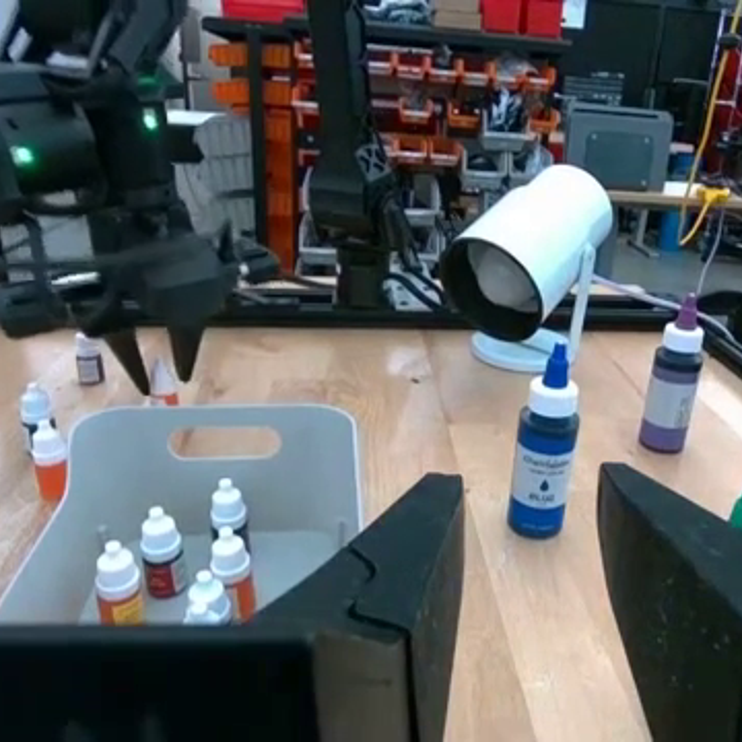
Prompt: is the white cap near <118, 569> down or up from the orange bottle near <48, 444> in the frame
Response: down

Prompt: Would the white cap near <118, 569> require a move to the left to line up with the stationary gripper? Return a boolean.
Response: false

Prompt: Which horizontal direction does the orange bottle near <48, 444> take toward the blue bottle near <549, 419> in this image, right or left?
Response: right

Prompt: To line up with the purple bottle near <677, 367>, does the gripper go right or left?
Response: right

